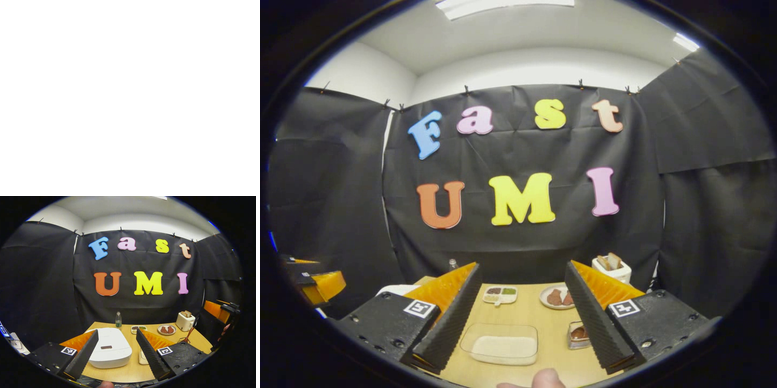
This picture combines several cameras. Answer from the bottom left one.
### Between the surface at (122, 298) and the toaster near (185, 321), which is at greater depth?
The surface at (122, 298)

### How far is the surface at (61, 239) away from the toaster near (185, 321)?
60 inches

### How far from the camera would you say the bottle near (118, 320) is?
26 inches

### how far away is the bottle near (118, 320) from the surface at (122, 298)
12 inches

